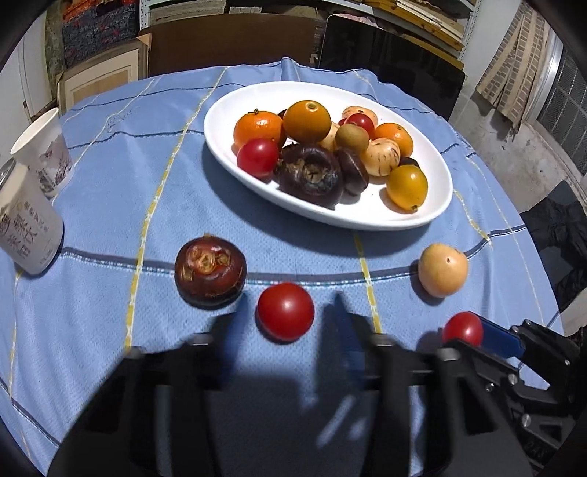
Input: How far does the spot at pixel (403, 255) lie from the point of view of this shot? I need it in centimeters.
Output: 17 cm
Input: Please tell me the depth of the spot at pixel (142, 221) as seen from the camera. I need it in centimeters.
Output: 15 cm
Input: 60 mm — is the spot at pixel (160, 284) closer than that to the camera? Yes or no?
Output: no
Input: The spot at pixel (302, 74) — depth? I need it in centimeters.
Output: 37 cm
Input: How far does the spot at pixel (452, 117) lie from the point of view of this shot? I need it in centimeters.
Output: 116 cm
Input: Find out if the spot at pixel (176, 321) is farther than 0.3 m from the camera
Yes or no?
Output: no
